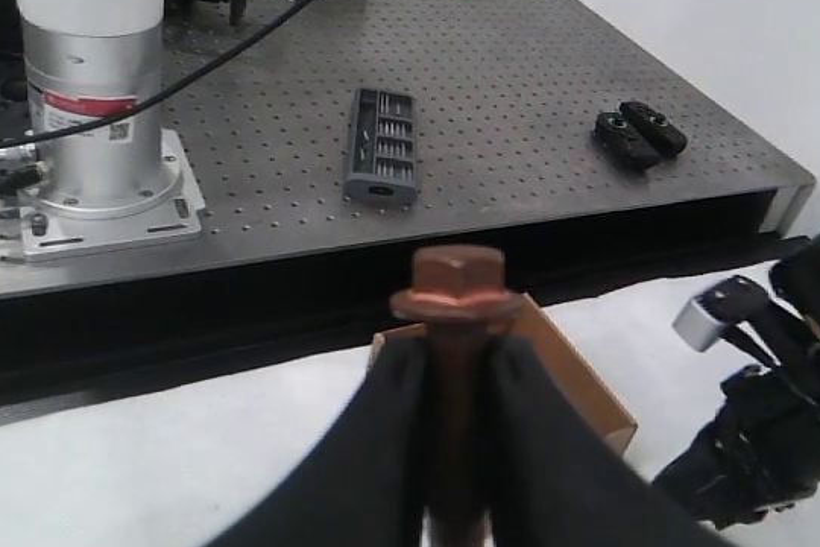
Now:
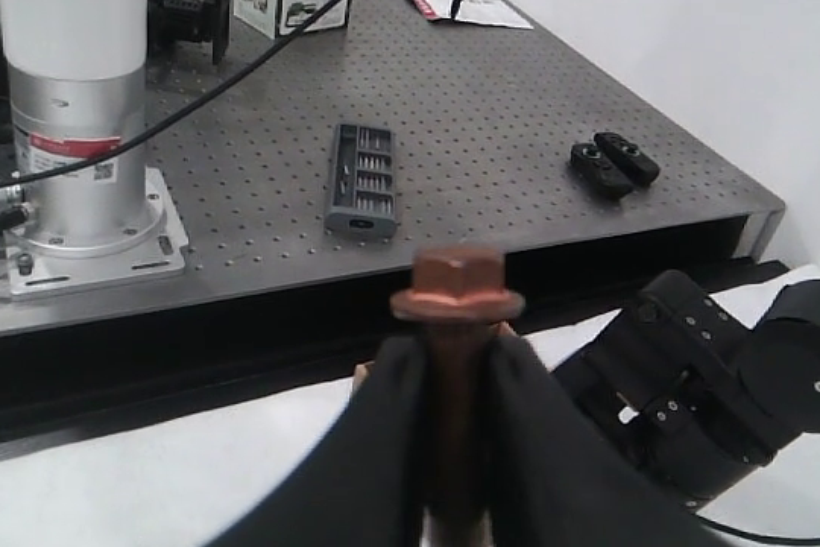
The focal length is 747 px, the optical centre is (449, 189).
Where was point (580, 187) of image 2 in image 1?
[605, 158]
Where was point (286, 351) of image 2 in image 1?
[303, 318]
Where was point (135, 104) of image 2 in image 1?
[152, 63]
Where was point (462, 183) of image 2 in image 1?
[484, 151]
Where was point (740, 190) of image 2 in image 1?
[769, 164]
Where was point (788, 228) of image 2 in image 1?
[818, 203]
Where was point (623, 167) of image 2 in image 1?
[649, 138]
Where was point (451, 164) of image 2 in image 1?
[473, 132]
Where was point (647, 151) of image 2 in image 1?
[674, 121]
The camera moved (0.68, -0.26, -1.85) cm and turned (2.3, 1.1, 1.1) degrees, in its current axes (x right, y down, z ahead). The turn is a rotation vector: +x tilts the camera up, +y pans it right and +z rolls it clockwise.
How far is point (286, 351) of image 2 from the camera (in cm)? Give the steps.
Same point in image 1: (303, 318)
Lens distortion: small
With the camera's turn undone = (303, 318) rotated by (-2.3, -1.1, -1.1) degrees = (290, 353)
Parallax in x = 290 - 286 = 4 px, too small to triangulate
Estimated depth ≈ 64.7 cm
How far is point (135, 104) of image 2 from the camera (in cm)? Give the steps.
Same point in image 1: (152, 63)
Lens distortion: small
With the camera's turn undone = (152, 63) rotated by (-2.3, -1.1, -1.1) degrees = (135, 99)
Parallax in y = 99 - 104 = -5 px, too small to triangulate
Estimated depth ≈ 57.1 cm
